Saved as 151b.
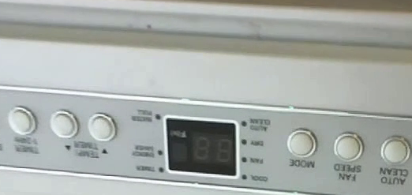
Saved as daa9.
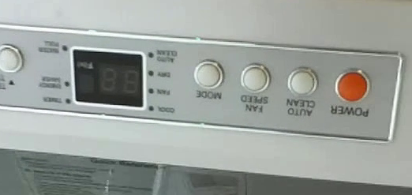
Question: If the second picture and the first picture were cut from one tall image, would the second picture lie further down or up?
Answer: down

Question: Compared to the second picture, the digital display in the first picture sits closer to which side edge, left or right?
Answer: right

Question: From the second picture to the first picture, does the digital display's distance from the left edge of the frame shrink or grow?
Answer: grow

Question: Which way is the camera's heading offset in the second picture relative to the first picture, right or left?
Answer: right

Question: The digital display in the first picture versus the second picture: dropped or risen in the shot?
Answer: dropped

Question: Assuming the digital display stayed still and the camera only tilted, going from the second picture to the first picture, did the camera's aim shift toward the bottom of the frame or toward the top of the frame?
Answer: toward the top of the frame

